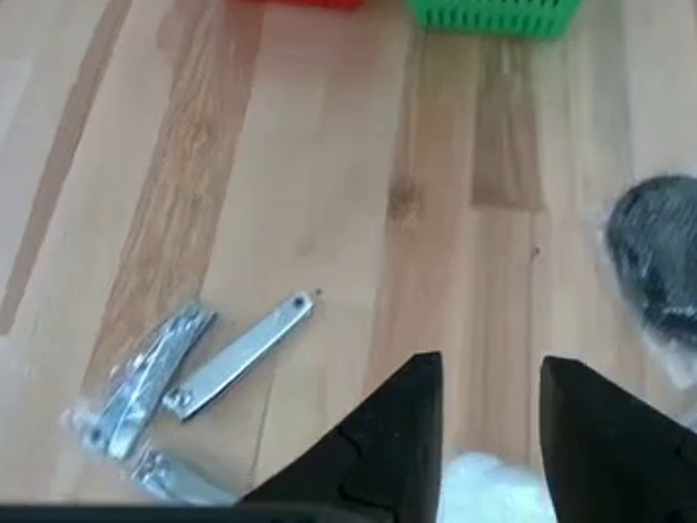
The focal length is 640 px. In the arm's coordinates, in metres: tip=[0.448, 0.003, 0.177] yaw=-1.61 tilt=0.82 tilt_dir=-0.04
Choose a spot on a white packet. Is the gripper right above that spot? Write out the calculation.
White packet: at (488, 512)
Spot straight below the gripper: (459, 494)
Offset right in the image ≈ 0.011 m
Offset up in the image ≈ -0.007 m
Image right, in the arm's axes = (cos(yaw), sin(yaw)) = (cos(-1.61), sin(-1.61)) = (-0.039, -0.999)
Image up, in the arm's axes = (-sin(yaw), cos(yaw)) = (0.999, -0.039)
Move = offset right · image right + offset up · image up = 0.011 · (-0.039, -0.999) + (-0.007) · (0.999, -0.039) = (-0.007, -0.011) m
New position = tip + move = (0.448, 0.003) + (-0.007, -0.011) = (0.441, -0.008) m
Length of the move = √((-0.007)² + (-0.011)²) = 0.013 m
Lined up (within 0.02 m)? 0.013 < 0.02, so yes
